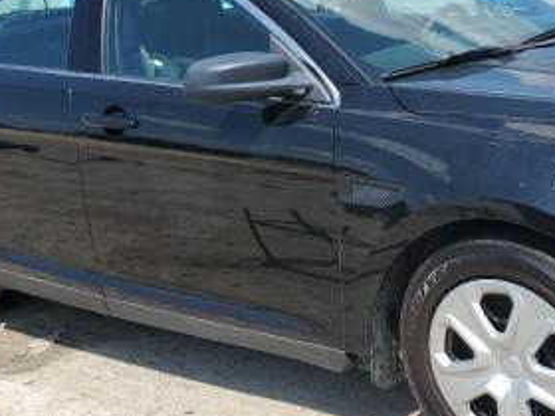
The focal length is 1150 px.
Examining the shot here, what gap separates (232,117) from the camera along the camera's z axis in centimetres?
380

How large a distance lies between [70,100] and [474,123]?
1.70m

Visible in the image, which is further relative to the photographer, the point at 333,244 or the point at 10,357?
the point at 10,357

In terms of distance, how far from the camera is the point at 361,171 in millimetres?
3472

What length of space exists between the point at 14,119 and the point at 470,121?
202 cm

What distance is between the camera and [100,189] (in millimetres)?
4282

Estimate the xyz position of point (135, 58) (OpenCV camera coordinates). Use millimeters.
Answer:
(-505, -538, 4220)

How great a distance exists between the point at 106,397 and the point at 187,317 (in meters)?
0.62

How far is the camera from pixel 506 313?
3.26 m

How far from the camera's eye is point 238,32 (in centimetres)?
391

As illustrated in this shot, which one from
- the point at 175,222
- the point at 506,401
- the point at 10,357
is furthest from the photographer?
the point at 10,357

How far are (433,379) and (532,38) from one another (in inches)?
52.9

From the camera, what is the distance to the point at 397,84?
354cm

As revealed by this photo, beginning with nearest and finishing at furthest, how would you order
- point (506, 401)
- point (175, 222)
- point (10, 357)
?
1. point (506, 401)
2. point (175, 222)
3. point (10, 357)

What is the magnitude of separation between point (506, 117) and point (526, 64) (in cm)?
51

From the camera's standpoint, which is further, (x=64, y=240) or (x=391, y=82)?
(x=64, y=240)

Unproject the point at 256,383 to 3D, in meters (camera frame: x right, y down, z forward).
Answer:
(-0.08, 0.68, 4.45)

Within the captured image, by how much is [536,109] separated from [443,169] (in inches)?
12.3

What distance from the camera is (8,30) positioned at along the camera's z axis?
4.84 m

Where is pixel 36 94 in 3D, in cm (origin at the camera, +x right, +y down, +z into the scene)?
(-90, -43, 447)

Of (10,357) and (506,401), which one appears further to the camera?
(10,357)

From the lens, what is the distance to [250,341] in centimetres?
395

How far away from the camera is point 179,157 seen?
3.96m
